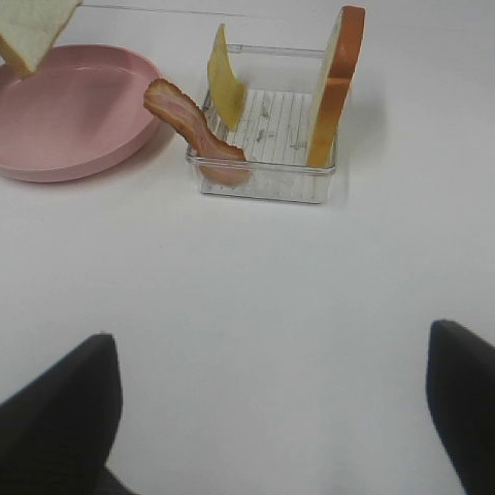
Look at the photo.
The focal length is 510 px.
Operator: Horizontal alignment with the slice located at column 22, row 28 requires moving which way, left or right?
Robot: Looks like left.
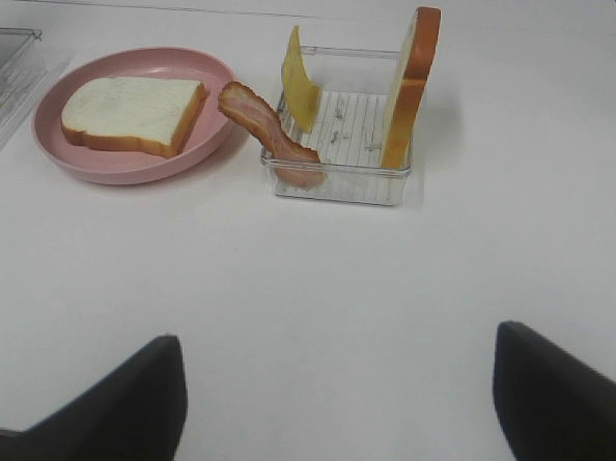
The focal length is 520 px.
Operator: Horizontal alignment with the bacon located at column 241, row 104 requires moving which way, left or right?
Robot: Looks like left.
